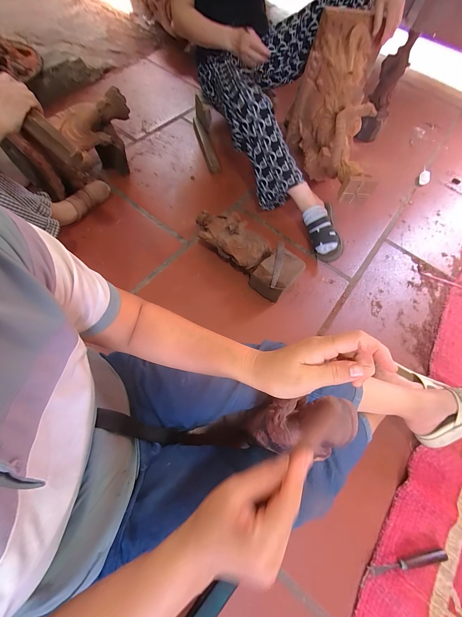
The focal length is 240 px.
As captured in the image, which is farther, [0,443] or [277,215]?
[277,215]

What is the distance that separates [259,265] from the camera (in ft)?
2.393

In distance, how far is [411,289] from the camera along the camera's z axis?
846 mm

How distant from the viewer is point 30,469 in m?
0.206

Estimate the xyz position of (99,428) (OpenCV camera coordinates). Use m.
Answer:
(-0.175, 0.160, 0.325)

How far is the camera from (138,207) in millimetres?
874

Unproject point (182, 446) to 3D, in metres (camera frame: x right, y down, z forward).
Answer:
(-0.089, 0.256, 0.452)

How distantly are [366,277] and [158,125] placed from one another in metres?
1.084

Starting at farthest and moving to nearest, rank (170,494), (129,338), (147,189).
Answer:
(147,189) > (170,494) > (129,338)

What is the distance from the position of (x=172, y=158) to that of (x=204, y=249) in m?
0.472

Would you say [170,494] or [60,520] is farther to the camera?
[170,494]

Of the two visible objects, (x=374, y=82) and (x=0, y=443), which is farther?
(x=374, y=82)

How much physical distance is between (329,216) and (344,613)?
0.989 m

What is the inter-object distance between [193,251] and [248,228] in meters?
0.196

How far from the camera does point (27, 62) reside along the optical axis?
3.066ft

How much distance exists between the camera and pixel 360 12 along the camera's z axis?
0.757 meters

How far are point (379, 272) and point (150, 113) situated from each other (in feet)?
3.812

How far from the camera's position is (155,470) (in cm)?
39.7

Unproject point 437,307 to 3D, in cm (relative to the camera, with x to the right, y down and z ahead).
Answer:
(69.4, -0.5, 82.0)

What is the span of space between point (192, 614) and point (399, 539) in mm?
458

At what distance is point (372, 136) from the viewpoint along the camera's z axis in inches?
45.09

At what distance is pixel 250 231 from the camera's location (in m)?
0.777

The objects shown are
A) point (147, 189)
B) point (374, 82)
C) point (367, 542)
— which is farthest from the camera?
point (374, 82)
